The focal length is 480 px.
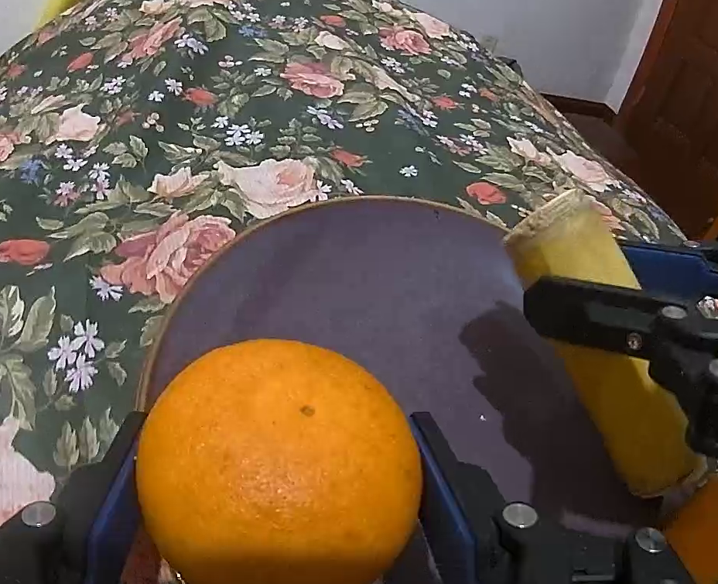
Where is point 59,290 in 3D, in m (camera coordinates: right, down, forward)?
(-0.116, -0.001, 0.159)

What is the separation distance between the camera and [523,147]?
341 millimetres

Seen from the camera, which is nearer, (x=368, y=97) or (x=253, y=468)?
(x=253, y=468)

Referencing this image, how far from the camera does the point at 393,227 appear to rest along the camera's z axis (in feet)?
0.651

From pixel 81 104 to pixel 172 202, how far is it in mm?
162

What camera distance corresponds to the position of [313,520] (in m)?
0.077

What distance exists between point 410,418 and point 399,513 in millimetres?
30

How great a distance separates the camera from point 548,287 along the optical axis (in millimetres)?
133

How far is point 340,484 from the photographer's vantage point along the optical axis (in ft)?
0.265

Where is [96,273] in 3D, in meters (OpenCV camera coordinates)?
(-0.107, -0.008, 0.174)

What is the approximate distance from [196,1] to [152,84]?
0.132 metres

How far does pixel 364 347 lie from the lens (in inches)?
6.78

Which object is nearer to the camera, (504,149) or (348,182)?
(348,182)

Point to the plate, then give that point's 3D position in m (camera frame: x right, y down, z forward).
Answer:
(359,266), at (0.000, -0.010, 0.188)

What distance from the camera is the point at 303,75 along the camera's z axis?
33.6 cm

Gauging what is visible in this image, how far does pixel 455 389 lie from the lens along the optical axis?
0.562 feet

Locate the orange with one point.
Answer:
(278, 479)

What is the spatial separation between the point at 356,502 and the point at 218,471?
2.6cm

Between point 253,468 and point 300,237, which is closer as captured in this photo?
point 253,468
